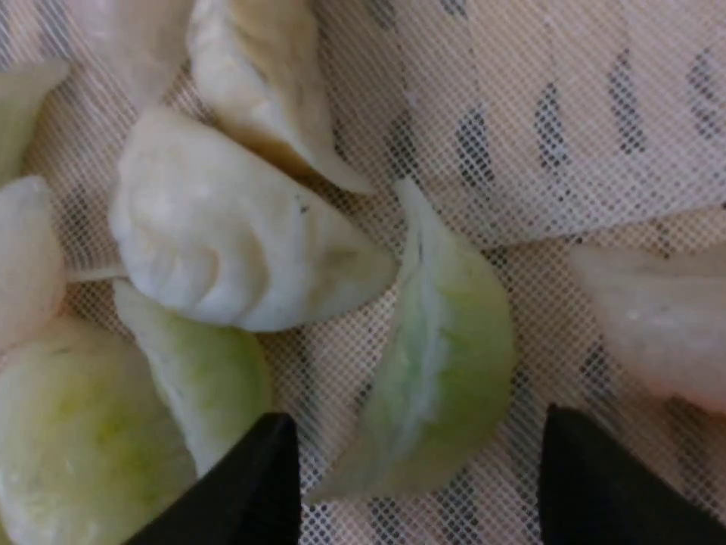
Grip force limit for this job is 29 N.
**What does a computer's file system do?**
It organises how files are stored, named and found on a storage device.

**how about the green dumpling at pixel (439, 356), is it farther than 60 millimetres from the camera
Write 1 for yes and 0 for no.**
1

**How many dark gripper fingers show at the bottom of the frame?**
Two dark gripper fingers are visible.

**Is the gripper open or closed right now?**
Open

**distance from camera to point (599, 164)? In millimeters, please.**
In camera coordinates, point (599, 164) has a depth of 117 millimetres.

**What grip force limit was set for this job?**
29 N

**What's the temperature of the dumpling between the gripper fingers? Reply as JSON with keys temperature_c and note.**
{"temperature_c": null, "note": "can't tell temperature from a photo"}

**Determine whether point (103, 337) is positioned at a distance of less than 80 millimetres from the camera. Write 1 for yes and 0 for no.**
0

